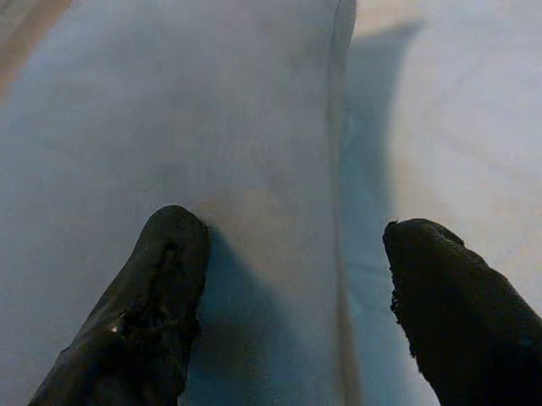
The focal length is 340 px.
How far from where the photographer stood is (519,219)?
0.188m

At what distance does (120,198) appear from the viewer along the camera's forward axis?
11.3 centimetres

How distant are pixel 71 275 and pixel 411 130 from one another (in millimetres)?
224

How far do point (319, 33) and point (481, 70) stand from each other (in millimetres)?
145

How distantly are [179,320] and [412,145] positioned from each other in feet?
0.703

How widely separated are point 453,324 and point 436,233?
2.4 cm

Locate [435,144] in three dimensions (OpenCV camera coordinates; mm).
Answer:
(111, -38, 231)

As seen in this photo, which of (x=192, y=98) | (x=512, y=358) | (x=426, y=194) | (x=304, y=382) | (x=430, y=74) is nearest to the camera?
(x=512, y=358)

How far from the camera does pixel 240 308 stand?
0.314 ft

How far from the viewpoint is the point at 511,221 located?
0.189 meters

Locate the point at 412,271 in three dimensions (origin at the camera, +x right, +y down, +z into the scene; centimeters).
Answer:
(3.6, 1.7, 8.6)

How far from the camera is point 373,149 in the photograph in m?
0.246

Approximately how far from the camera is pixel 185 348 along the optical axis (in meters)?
0.069

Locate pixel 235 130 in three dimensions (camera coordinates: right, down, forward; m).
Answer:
(-0.012, -0.026, 0.127)

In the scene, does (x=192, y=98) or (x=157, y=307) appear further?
(x=192, y=98)

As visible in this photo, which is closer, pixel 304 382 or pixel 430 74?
pixel 304 382

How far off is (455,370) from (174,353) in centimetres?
5.5

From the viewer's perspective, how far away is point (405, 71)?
272 mm

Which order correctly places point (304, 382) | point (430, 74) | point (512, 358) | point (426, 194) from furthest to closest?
1. point (430, 74)
2. point (426, 194)
3. point (304, 382)
4. point (512, 358)

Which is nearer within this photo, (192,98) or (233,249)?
(233,249)

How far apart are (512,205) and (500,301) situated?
160mm

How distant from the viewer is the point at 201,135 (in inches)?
4.90

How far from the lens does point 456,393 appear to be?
2.75 inches
